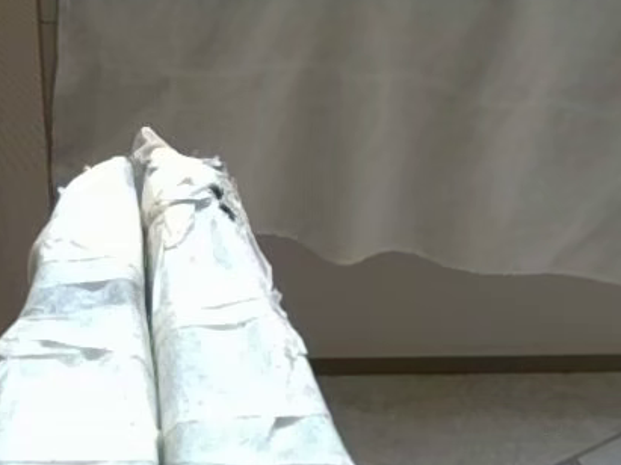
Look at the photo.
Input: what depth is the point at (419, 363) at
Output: 741 mm
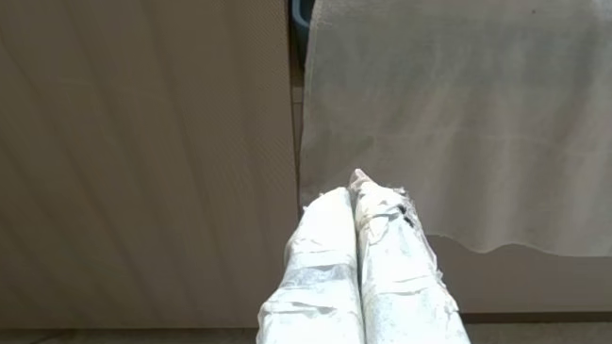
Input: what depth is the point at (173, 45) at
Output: 343 mm
